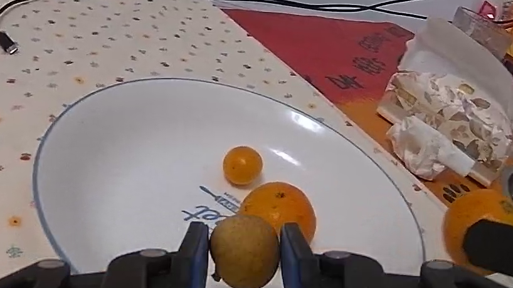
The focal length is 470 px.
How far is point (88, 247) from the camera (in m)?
0.198
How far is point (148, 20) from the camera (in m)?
0.474
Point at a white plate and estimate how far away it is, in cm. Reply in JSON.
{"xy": [127, 167], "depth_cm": 26.3}
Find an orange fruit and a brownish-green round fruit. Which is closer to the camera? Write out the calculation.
Orange fruit: at (281, 203), depth ≈ 23.2 cm
Brownish-green round fruit: at (243, 240), depth ≈ 14.1 cm
Depths: 14.1 < 23.2
Closer: brownish-green round fruit
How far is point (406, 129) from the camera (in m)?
0.383
